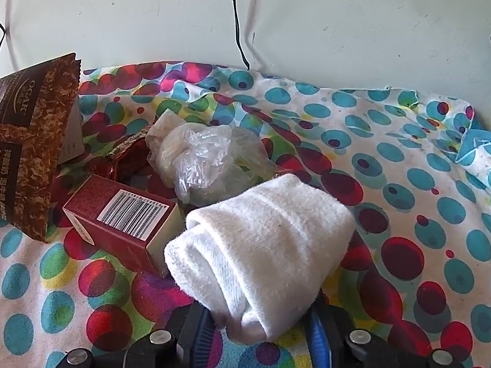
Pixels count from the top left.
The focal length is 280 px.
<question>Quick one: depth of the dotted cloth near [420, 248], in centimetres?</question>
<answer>14.9 centimetres</answer>
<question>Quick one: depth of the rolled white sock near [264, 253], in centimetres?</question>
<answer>9.0 centimetres</answer>
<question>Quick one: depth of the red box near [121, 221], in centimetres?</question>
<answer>11.9 centimetres</answer>
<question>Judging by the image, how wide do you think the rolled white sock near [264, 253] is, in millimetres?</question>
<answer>62 millimetres</answer>
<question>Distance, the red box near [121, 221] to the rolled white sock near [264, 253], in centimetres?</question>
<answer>7.2 centimetres</answer>
